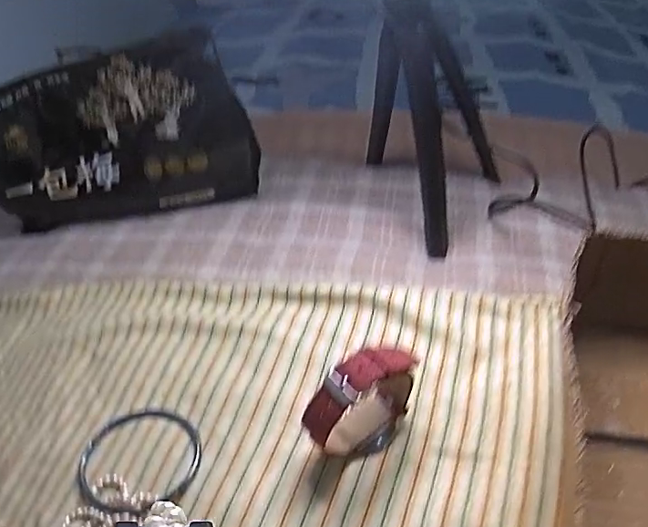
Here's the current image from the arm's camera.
Question: The spot at pixel column 372, row 184 vs the spot at pixel column 544, row 393: how much deeper into the scene is the first?
Answer: About 17.0 cm

Question: How far is the spot at pixel column 68, row 409 from where the picture was taken?
Answer: About 30.8 cm

Question: How far away does the spot at pixel column 239, row 363 sit from the point where this was shot?
Answer: About 32.3 cm

Question: Note to self: check how much farther the spot at pixel column 90, row 14 is from the camera than the spot at pixel column 473, row 196.
Answer: About 41.0 cm

Question: Estimate the camera's range to the spot at pixel column 419, row 291.
Answer: About 34.8 cm

Question: Estimate, in the real 3D scene, the distance from the spot at pixel column 90, row 14 to the spot at pixel column 239, row 363.
Answer: About 79.5 cm

